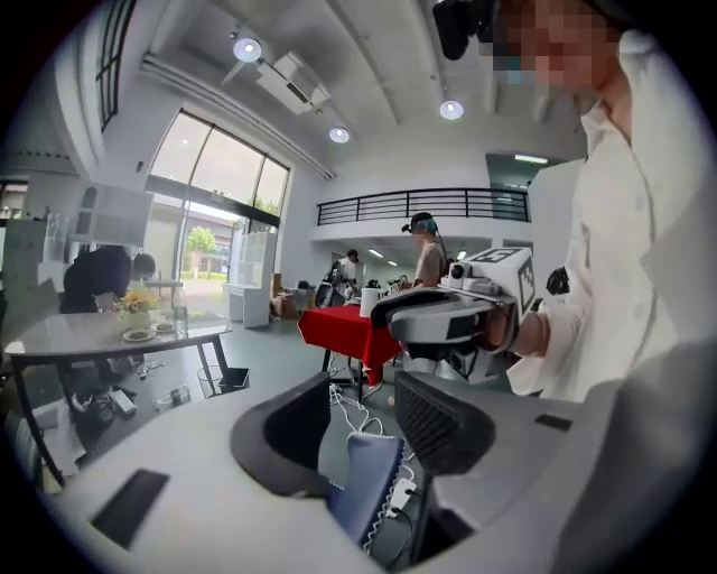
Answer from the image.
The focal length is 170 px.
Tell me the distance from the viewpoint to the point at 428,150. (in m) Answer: 3.72
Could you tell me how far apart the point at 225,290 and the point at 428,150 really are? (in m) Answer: 6.15
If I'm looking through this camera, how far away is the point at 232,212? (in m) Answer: 3.28
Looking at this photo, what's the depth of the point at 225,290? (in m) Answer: 3.05
